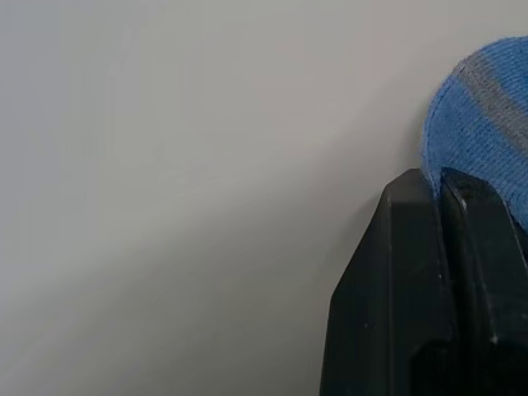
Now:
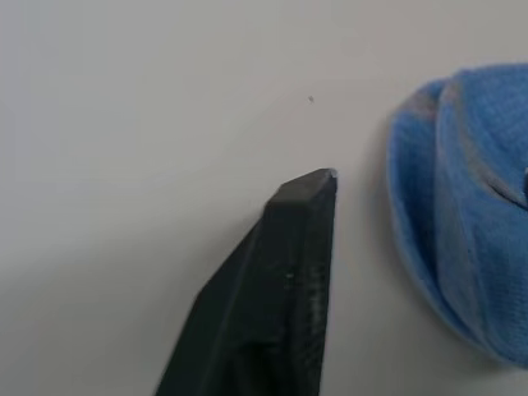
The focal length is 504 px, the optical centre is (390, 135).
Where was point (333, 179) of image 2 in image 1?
on the gripper
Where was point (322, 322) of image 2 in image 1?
on the gripper
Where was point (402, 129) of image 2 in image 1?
moved
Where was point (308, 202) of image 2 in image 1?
on the gripper
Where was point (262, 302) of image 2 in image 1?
on the gripper
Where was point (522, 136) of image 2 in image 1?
moved
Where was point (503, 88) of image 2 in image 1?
moved
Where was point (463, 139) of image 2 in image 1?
moved
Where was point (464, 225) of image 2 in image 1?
moved
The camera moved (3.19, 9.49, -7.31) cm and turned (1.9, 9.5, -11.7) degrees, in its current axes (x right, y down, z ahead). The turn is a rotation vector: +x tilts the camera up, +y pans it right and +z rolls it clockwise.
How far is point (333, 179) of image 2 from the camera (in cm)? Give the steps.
Same point in image 1: it moves with the camera, so can't triangulate
Depth by eye ≈ 9.0 cm
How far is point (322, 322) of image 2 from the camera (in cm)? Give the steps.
Same point in image 1: it moves with the camera, so can't triangulate
Depth by eye ≈ 7.8 cm
